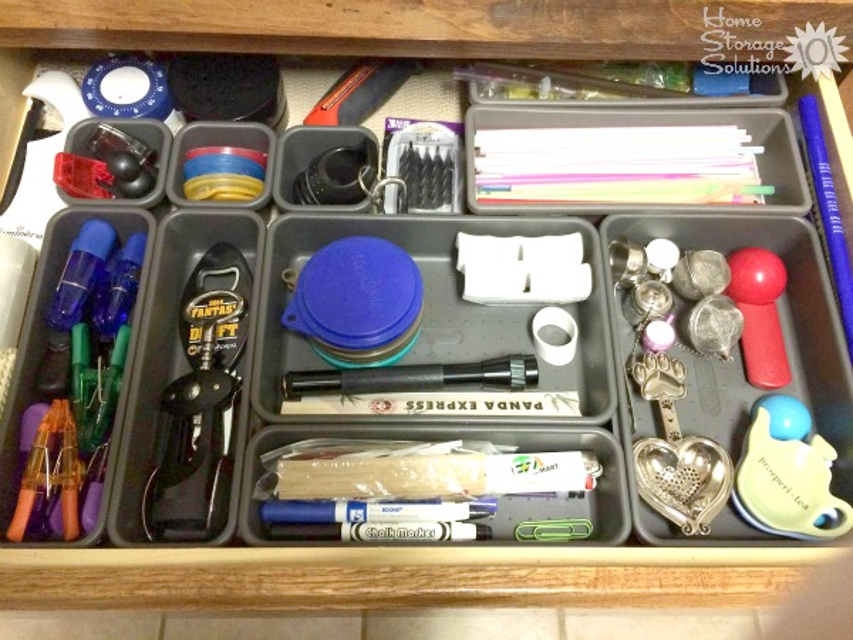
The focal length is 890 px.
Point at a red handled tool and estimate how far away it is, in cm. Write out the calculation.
Pixel: (761, 315)
Endpoints: (752, 248), (769, 388)
Span in pixels = √((769 − 752)² + (388 − 248)²) = 141 px
True span ≈ 9.4 cm
Distance = focal length × true span ÷ span in pixels = 890 × 9.4 ÷ 141 = 59.3 cm
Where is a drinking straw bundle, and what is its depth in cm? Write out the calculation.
Pixel: (619, 165)
Endpoints: (476, 165), (755, 165)
Span in pixels = 755 − 476 = 279 px
True span ≈ 19.2 cm
Distance = focal length × true span ÷ span in pixels = 890 × 19.2 ÷ 279 = 61.2 cm
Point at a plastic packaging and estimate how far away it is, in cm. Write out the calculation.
Pixel: (420, 472)
Endpoints: (263, 475), (599, 470)
Span in pixels = √((599 − 263)² + (475 − 470)²) = 336 px
True span ≈ 19.6 cm
Distance = focal length × true span ÷ span in pixels = 890 × 19.6 ÷ 336 = 51.9 cm
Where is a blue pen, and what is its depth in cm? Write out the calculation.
Pixel: (371, 512)
Endpoints: (260, 512), (494, 512)
Span in pixels = 494 − 260 = 234 px
True span ≈ 13.7 cm
Distance = focal length × true span ÷ span in pixels = 890 × 13.7 ÷ 234 = 52.1 cm
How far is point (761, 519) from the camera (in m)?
0.525
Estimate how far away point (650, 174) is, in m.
0.610
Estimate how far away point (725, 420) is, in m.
0.572
